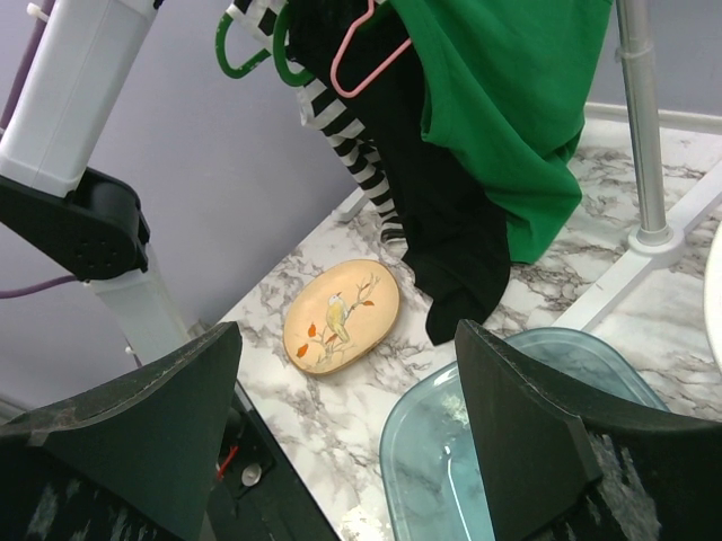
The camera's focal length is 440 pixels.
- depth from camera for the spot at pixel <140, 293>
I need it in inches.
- ~16.8 inches.
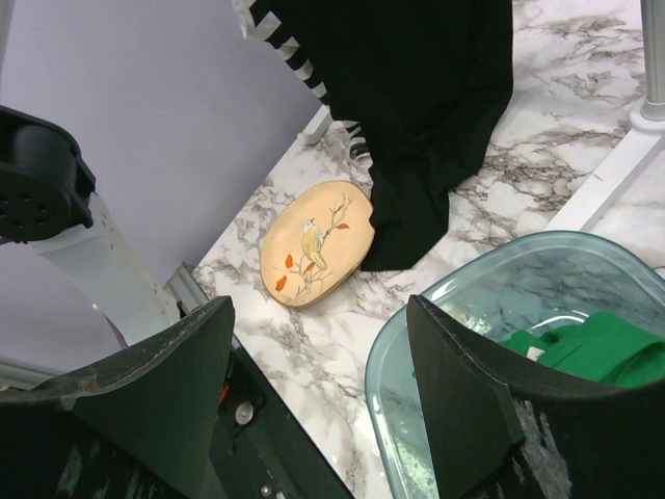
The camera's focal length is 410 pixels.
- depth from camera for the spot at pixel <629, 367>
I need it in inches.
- ~10.1 inches.
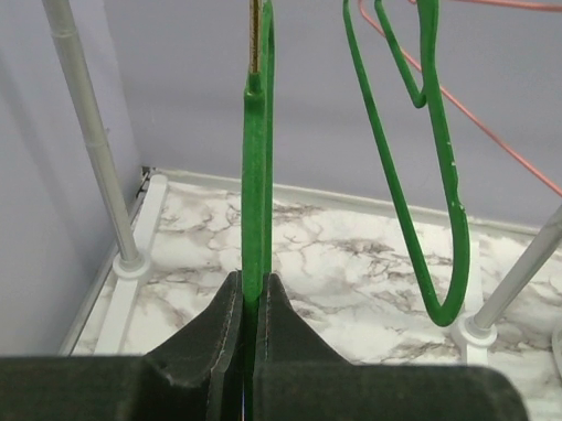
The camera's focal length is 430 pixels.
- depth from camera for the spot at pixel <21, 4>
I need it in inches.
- ~16.8 inches.
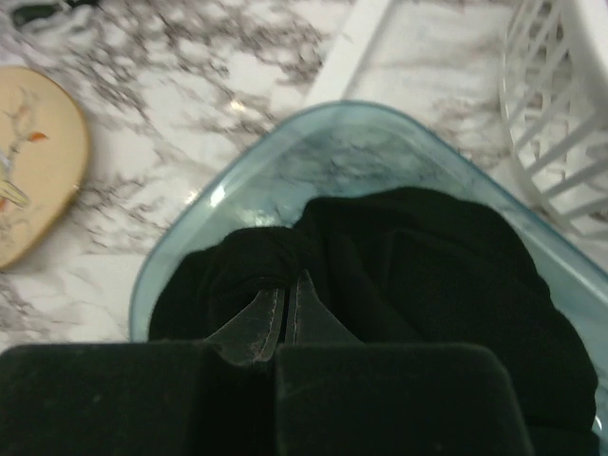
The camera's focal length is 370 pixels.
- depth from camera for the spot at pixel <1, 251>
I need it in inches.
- ~13.5 inches.
